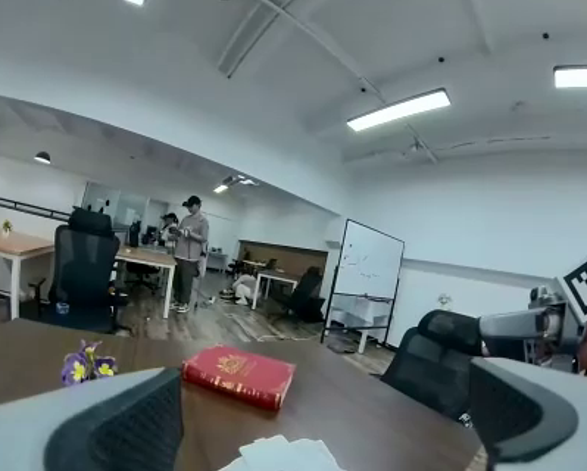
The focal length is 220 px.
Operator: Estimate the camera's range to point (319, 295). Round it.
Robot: I'd estimate 4.21 m.
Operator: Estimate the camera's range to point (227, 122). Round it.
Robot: I'd estimate 3.01 m.
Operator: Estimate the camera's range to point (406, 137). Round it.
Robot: I'd estimate 3.05 m.
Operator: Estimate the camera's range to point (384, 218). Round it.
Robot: I'd estimate 3.62 m.
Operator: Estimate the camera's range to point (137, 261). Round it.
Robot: I'd estimate 2.61 m.
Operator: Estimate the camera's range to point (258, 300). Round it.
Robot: I'd estimate 4.54 m.
